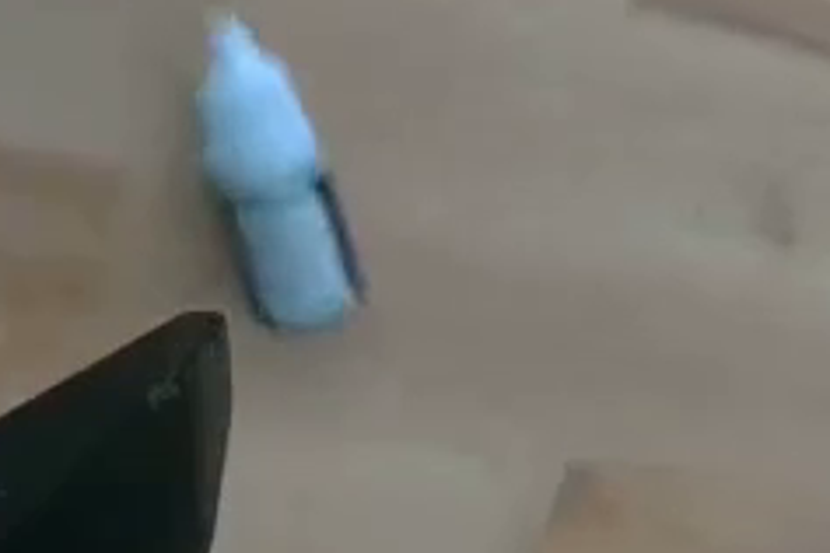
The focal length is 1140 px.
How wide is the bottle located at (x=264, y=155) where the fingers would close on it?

1.7 cm

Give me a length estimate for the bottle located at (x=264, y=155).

5.2 cm

